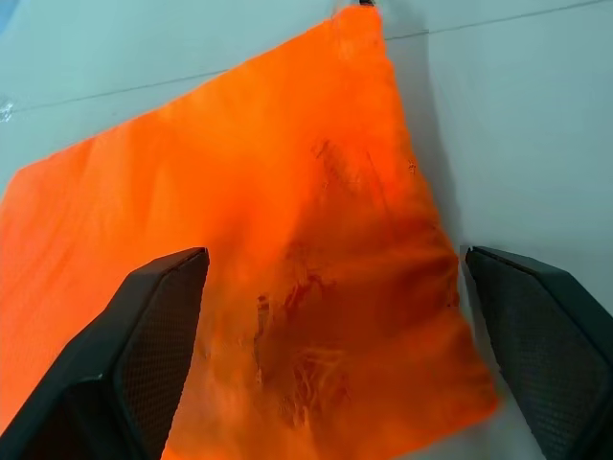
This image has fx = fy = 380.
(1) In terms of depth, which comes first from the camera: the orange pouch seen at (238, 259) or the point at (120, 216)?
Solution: the orange pouch seen at (238, 259)
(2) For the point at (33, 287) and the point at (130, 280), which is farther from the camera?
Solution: the point at (33, 287)
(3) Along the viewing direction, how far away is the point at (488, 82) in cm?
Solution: 11.9 cm
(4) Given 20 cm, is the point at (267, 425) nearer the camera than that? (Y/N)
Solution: Y
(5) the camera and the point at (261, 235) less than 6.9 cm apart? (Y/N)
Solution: N
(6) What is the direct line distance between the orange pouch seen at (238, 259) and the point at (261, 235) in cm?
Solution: 1.0 cm
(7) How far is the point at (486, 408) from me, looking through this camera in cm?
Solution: 8.2 cm
